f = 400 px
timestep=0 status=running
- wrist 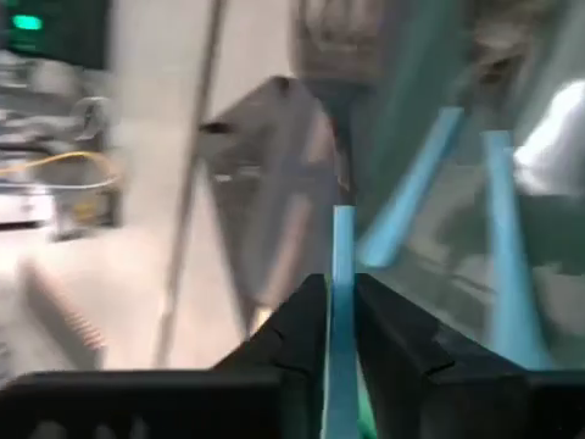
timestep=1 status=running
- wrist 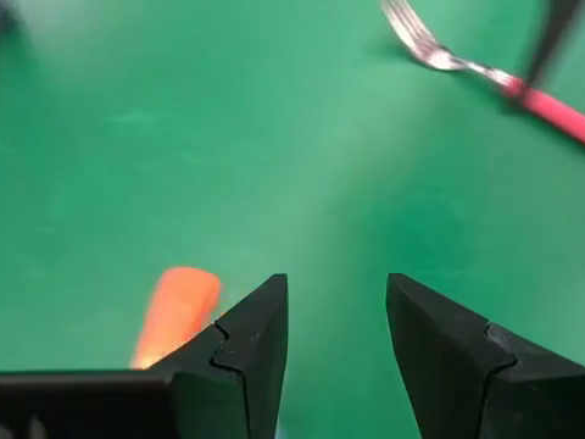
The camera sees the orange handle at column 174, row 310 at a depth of 0.15 m.
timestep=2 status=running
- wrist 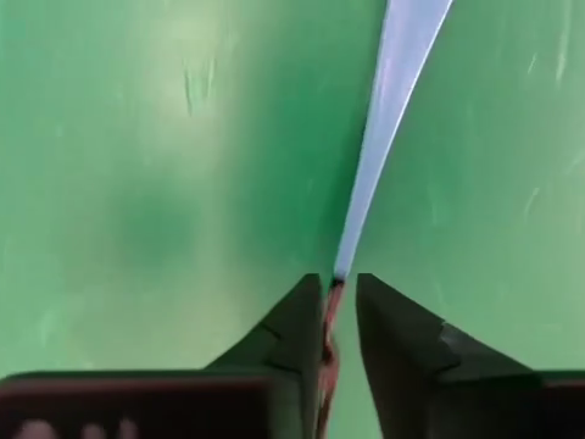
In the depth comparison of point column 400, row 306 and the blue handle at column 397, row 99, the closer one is point column 400, row 306.
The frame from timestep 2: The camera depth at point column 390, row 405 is 0.08 m.
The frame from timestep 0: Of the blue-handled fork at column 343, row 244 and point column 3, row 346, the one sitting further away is point column 3, row 346.
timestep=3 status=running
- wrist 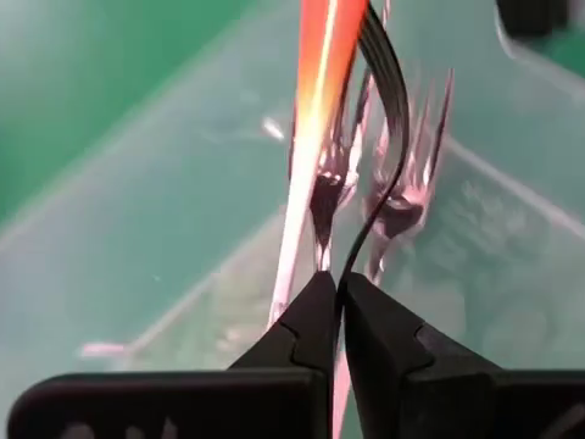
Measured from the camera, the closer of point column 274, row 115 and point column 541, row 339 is point column 541, row 339.
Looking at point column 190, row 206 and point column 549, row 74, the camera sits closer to point column 549, row 74.
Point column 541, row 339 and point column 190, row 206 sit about 0.17 m from each other.
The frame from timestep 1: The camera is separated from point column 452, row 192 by 0.20 m.
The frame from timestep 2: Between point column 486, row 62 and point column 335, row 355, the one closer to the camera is point column 486, row 62.
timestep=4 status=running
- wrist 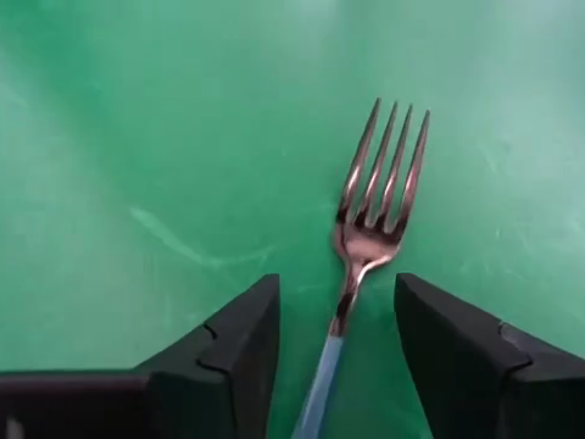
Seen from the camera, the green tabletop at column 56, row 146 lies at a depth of 0.14 m.
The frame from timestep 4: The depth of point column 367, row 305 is 0.11 m.
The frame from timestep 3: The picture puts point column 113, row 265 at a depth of 0.23 m.
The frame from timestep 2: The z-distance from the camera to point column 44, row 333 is 0.12 m.
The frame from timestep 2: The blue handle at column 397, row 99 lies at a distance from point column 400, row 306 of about 0.06 m.
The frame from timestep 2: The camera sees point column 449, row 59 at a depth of 0.10 m.
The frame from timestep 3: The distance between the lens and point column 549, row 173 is 0.15 m.
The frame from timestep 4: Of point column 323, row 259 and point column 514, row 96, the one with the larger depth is point column 514, row 96.
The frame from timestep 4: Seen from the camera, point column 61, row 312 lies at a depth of 0.11 m.
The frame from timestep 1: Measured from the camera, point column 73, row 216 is 0.18 m away.
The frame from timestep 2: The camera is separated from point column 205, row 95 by 0.10 m.
